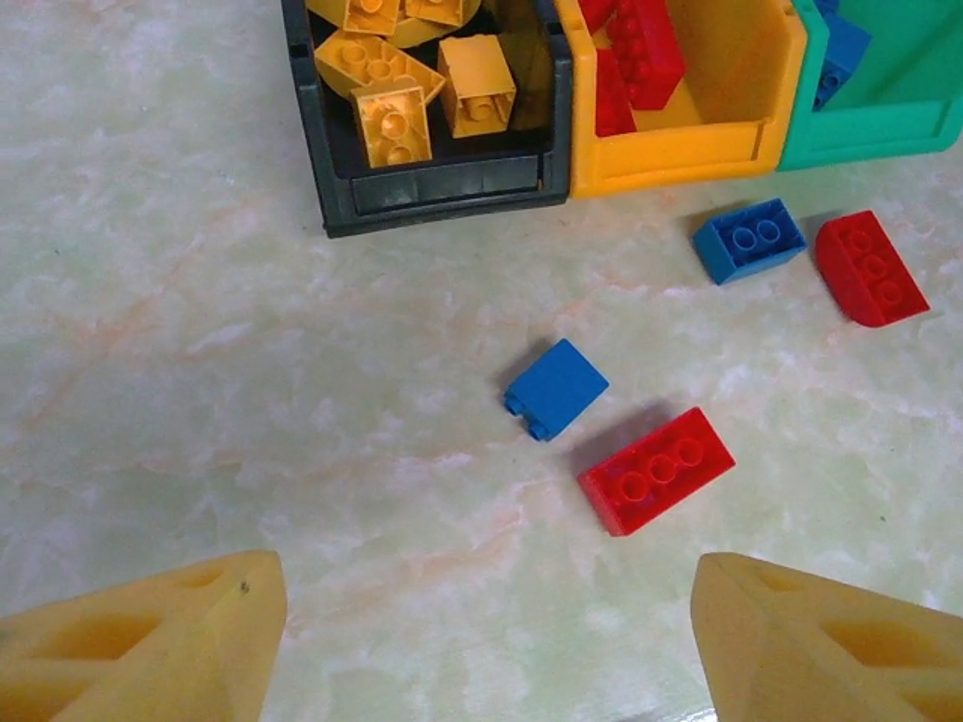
aim check on the blue brick at <560, 384>, tolerance 2 inches
a) Yes
b) No
b
Please report the distance between the fingertips and the red lego at <680, 458>.
a) 12 inches
b) 8 inches
c) 17 inches
d) 26 inches
b
How far would my fingertips travel in a straight line to get to the orange bin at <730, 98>?
a) 6 inches
b) 25 inches
c) 13 inches
d) 50 inches
c
what's the forward distance to the blue brick at <560, 384> from the fingertips along the gripper's pointing direction
a) 7 inches
b) 11 inches
c) 4 inches
a
